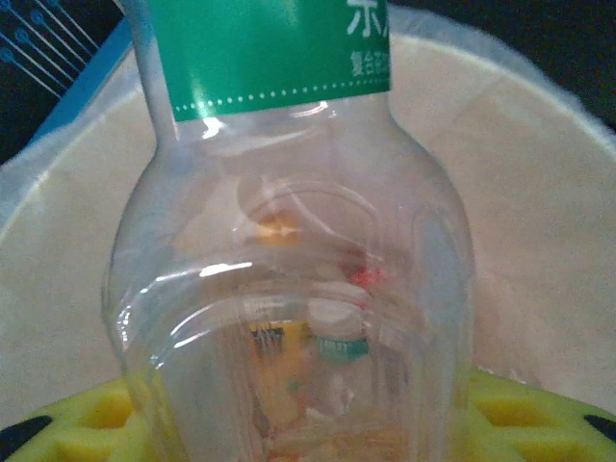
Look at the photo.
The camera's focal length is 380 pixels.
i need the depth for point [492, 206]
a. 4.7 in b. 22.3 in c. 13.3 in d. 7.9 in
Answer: d. 7.9 in
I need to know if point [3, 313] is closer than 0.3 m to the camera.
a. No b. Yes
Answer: b. Yes
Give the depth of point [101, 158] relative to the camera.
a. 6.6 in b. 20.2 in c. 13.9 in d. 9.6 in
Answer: a. 6.6 in
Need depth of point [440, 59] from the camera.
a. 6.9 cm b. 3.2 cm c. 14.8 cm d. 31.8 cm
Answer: c. 14.8 cm
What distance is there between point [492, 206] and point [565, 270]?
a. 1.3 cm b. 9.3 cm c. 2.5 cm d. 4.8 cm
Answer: d. 4.8 cm
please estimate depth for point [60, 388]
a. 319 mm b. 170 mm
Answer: b. 170 mm
